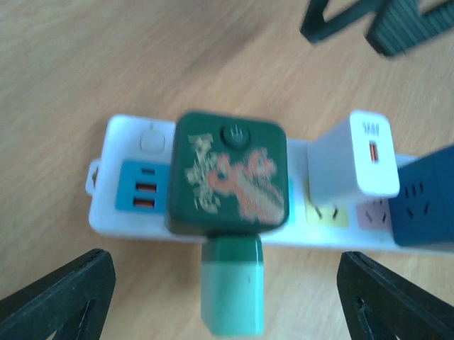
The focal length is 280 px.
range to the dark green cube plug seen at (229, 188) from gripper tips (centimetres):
4
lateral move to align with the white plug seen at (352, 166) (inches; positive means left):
-3
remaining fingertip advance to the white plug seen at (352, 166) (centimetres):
7
